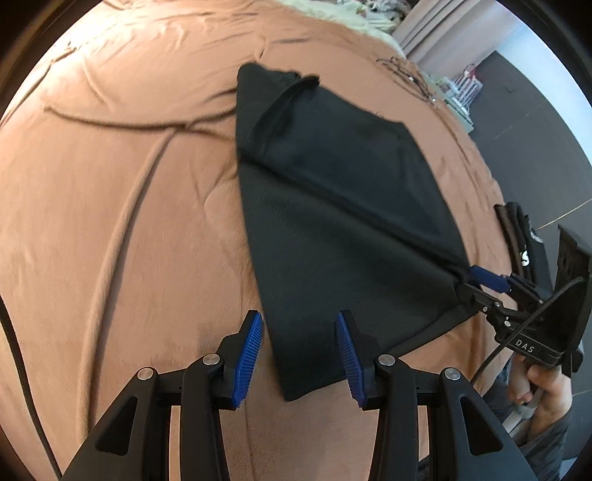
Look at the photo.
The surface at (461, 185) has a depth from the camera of thirty-two centimetres.
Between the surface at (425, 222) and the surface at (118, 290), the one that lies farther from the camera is the surface at (425, 222).
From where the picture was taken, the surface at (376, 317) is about fifteen centimetres away.
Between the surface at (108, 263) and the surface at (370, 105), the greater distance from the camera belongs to the surface at (370, 105).
